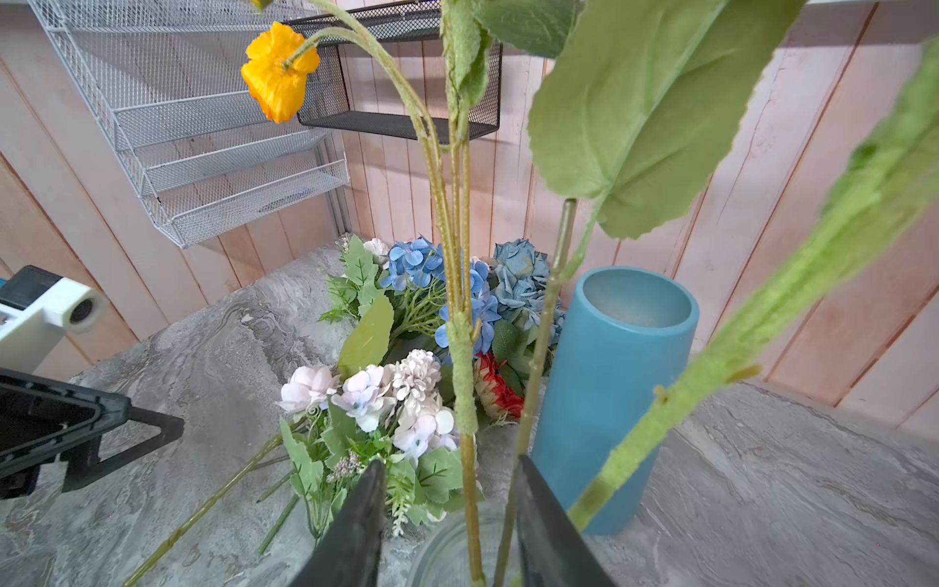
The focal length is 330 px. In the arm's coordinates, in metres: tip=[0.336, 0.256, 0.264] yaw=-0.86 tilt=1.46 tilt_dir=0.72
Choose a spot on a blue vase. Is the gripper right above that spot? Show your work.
Blue vase: at (624, 347)
Going straight down, the gripper lands at: (452, 560)
Gap right in the picture: about 0.103 m
Gap up in the picture: about 0.089 m
Picture right, in the arm's axes = (cos(yaw), sin(yaw)) = (cos(-0.86), sin(-0.86)) = (0.652, -0.758)
Picture up, in the arm's axes = (-sin(yaw), cos(yaw)) = (0.758, 0.652)
Move = gap right * picture right + gap up * picture up = 0.103 * (0.652, -0.758) + 0.089 * (0.758, 0.652) = (0.135, -0.020) m
Target = tip + move = (0.336, 0.256) + (0.135, -0.020) = (0.471, 0.236) m
Distance to move = sqrt(0.135^2 + (-0.020)^2) = 0.136 m
Lined up (within 0.02 m)? 0.136 >= 0.02, so no
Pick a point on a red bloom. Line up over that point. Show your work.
Red bloom: at (503, 404)
Going straight down, the gripper lands at: (452, 560)
Gap right in the picture: about 0.052 m
Gap up in the picture: about 0.177 m
Picture right, in the arm's axes = (cos(yaw), sin(yaw)) = (cos(-0.86), sin(-0.86)) = (0.652, -0.758)
Picture up, in the arm's axes = (-sin(yaw), cos(yaw)) = (0.758, 0.652)
Move = gap right * picture right + gap up * picture up = 0.052 * (0.652, -0.758) + 0.177 * (0.758, 0.652) = (0.168, 0.076) m
Target = tip + move = (0.336, 0.256) + (0.168, 0.076) = (0.504, 0.332) m
Distance to move = sqrt(0.168^2 + 0.076^2) = 0.184 m
Lined up before moving (within 0.02 m)? 0.184 >= 0.02, so no
